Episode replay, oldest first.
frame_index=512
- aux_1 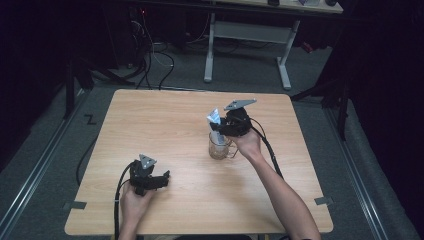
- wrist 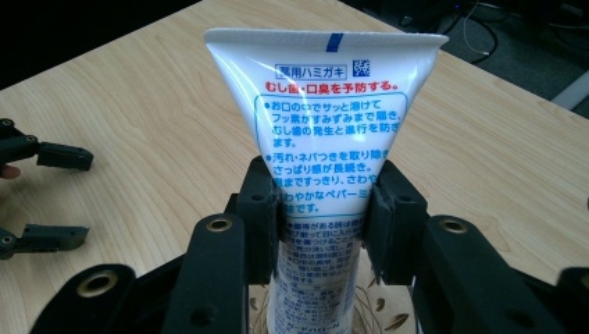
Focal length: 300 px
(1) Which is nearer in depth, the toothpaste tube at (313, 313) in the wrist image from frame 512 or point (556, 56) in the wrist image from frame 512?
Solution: toothpaste tube at (313, 313) in the wrist image from frame 512
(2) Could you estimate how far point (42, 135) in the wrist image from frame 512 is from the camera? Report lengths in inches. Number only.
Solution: 12.7
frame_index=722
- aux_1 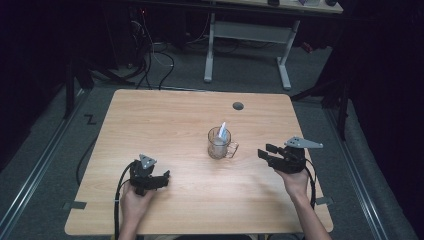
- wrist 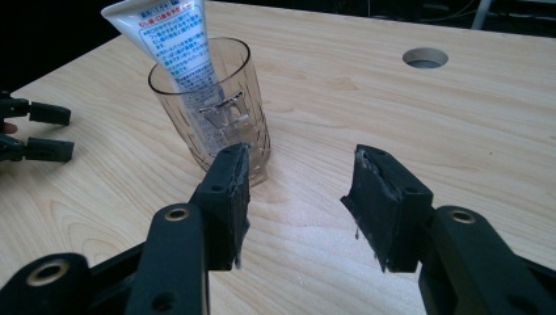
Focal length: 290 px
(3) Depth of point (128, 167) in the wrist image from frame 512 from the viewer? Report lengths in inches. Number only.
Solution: 11.4
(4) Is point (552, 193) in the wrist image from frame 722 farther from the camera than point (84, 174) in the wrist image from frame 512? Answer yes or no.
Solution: no
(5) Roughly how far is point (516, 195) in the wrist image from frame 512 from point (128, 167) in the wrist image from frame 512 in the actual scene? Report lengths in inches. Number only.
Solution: 13.6
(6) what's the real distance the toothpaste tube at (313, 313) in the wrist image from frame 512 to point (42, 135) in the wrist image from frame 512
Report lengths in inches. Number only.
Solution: 14.4
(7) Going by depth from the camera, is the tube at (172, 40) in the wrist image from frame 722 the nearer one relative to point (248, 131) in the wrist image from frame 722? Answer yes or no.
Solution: yes
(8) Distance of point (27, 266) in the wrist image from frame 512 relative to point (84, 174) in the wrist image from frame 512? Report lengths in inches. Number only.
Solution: 3.5
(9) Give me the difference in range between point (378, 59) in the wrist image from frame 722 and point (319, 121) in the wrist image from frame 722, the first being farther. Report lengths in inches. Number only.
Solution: 2.4
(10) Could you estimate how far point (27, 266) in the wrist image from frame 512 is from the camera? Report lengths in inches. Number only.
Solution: 9.4
